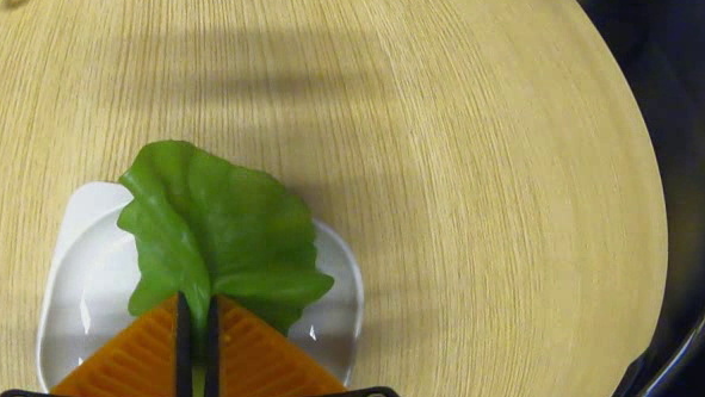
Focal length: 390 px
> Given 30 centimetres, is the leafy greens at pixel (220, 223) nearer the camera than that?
yes
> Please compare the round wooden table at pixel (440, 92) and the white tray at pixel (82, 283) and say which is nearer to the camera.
white tray
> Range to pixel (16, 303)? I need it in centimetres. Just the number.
13.6
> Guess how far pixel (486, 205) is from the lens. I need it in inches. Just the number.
8.8
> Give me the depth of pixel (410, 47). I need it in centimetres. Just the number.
24.1
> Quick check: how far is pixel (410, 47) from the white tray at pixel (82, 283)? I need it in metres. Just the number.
0.248
